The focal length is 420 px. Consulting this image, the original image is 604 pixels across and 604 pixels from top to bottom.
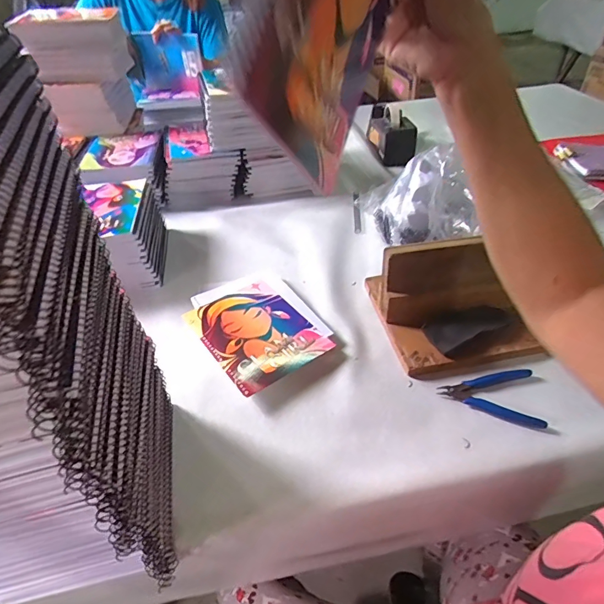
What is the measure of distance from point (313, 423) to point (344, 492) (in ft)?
0.32

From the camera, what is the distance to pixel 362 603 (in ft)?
3.28

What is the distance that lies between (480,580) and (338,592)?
0.60 m

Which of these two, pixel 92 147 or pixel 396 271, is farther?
pixel 92 147

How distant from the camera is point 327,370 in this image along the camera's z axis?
577mm

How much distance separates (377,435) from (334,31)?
0.42m

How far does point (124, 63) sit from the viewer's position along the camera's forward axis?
969 mm

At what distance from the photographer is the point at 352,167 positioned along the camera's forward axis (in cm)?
98.7

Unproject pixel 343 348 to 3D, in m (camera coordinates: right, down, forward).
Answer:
(0.060, 0.066, 0.611)

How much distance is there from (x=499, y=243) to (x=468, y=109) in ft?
0.34

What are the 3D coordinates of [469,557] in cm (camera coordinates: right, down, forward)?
(22.2, 33.9, 56.2)

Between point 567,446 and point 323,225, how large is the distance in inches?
22.25

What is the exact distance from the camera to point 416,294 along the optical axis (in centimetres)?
59.6

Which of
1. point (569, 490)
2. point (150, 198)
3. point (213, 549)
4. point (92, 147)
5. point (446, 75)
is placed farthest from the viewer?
point (92, 147)

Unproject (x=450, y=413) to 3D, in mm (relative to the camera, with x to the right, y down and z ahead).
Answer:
(184, 138, 523)

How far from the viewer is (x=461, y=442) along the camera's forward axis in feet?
1.61

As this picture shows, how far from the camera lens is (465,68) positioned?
288mm

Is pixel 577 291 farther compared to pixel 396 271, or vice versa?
pixel 396 271

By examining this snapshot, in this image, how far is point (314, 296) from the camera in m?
0.69

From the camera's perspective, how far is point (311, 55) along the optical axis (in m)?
0.23

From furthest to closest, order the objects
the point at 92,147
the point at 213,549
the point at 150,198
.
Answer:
the point at 92,147, the point at 150,198, the point at 213,549

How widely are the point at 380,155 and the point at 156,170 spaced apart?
0.53 m

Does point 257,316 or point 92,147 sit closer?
point 257,316
